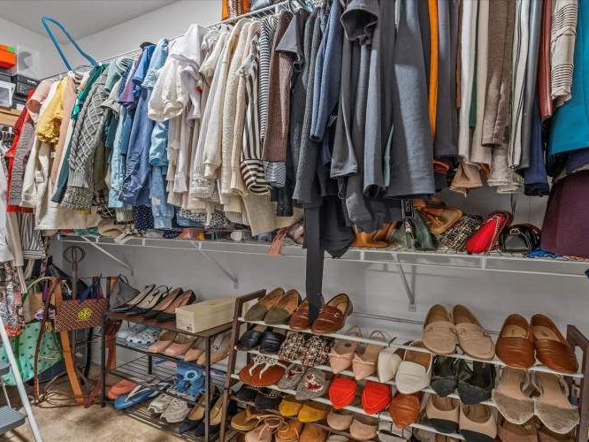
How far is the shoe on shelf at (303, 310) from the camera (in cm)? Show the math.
Opposite edges: (319, 295), (298, 330)
Real size ≈ 17.9 cm
Size in pixels = √((319 - 298)² + (330 - 295)²) = 41 px
Focal length ≈ 360 px
Depth = focal length × real size / size in pixels = 360 × 17.9 / 41 = 157.2 cm
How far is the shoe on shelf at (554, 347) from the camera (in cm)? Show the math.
Opposite edges: (532, 316), (574, 373)
Real size ≈ 23.5 cm
Size in pixels = √((574 - 532)² + (373 - 316)²) = 71 px
Depth = focal length × real size / size in pixels = 360 × 23.5 / 71 = 119.2 cm
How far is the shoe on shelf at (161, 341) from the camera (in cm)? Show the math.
Opposite edges: (172, 331), (153, 353)
Real size ≈ 16.4 cm
Size in pixels = √((172 - 153)² + (353 - 331)²) = 29 px
Depth = focal length × real size / size in pixels = 360 × 16.4 / 29 = 203.6 cm
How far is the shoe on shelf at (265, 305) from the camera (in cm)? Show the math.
Opposite edges: (277, 287), (251, 321)
Real size ≈ 20.9 cm
Size in pixels = √((277 - 251)² + (321 - 287)²) = 43 px
Depth = focal length × real size / size in pixels = 360 × 20.9 / 43 = 175.0 cm
